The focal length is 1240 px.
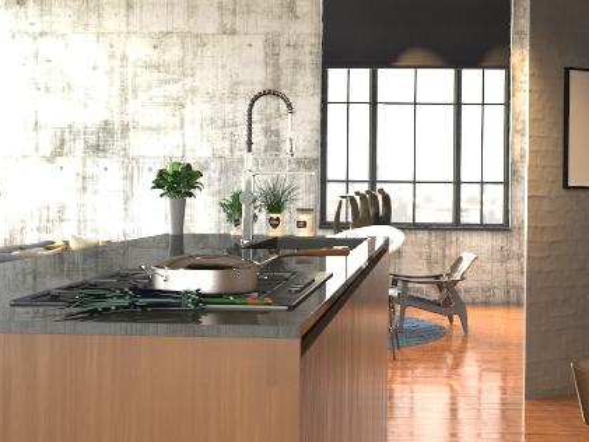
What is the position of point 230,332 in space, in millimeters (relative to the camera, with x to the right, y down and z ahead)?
(-131, 228, 2564)

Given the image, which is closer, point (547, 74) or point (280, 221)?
point (280, 221)

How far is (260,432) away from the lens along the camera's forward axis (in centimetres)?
257

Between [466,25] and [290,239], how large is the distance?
1003 centimetres

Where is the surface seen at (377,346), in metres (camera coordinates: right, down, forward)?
(0.38, 0.57, 5.67)

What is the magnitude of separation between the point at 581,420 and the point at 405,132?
338 inches

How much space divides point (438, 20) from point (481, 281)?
11.4 feet

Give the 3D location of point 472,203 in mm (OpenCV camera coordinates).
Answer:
(2346, -231, 16268)

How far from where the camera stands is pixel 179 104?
16.6 metres

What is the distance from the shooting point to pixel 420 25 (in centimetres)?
1615

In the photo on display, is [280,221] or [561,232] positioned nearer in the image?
[280,221]

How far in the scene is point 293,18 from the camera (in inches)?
644

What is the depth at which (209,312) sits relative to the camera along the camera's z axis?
2.80 meters

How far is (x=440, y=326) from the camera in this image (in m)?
13.4

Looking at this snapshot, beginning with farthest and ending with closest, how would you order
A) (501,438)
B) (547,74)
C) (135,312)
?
(547,74)
(501,438)
(135,312)

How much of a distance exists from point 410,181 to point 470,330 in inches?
146

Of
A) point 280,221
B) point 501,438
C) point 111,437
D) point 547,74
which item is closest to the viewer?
point 111,437

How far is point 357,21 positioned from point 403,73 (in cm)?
91

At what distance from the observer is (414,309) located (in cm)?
1518

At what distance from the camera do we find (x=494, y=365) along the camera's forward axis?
1056 centimetres

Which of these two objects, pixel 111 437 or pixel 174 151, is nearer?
pixel 111 437

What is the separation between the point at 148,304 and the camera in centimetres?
284

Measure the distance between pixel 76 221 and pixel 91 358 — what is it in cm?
1441
